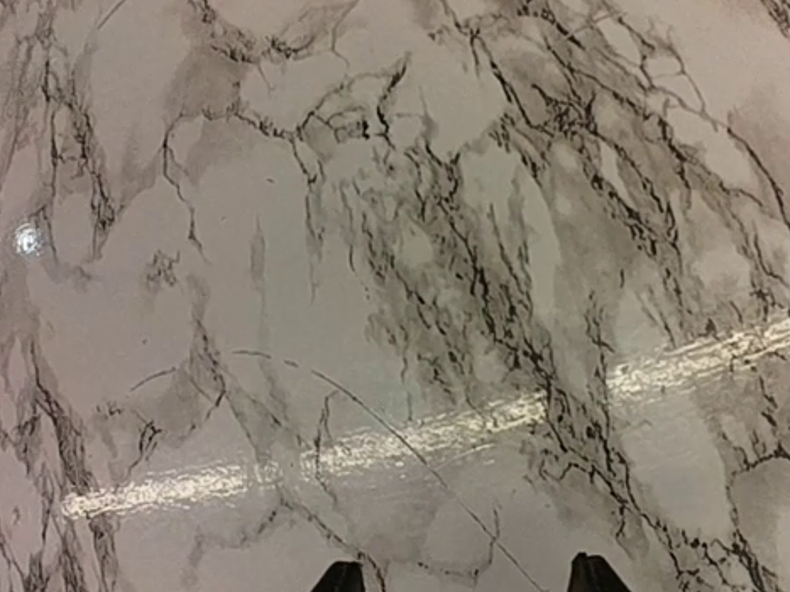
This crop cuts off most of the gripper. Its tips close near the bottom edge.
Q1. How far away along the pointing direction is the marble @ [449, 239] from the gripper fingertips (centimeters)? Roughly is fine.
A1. ~10cm.

